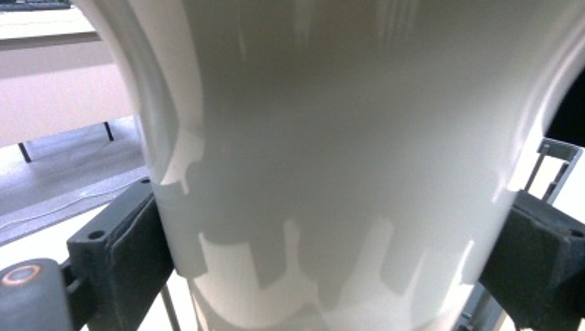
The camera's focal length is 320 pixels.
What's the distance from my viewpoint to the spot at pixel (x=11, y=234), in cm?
Around 125.1 cm.
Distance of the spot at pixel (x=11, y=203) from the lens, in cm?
Somewhere near 142.0 cm.
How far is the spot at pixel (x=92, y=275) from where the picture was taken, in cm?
About 6.1 cm.
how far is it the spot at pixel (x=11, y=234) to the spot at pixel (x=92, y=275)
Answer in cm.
Around 162.5 cm, point to point.
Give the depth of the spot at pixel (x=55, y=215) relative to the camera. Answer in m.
Somewhere near 1.354 m.
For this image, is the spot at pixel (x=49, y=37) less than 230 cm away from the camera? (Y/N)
Y
